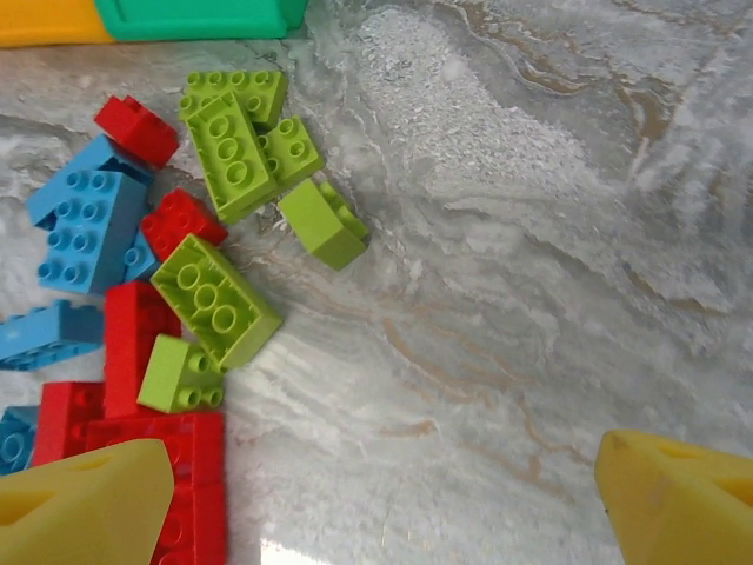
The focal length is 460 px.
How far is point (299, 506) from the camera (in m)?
0.206
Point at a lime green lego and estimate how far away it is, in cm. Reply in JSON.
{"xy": [213, 299], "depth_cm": 22.9}
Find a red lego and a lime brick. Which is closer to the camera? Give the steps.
Red lego: pixel (181, 214), depth ~ 23.6 cm
Lime brick: pixel (181, 381), depth ~ 20.6 cm
Comparison: 20.6 < 23.6
Closer: lime brick
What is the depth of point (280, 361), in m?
0.225
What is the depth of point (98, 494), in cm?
7.1
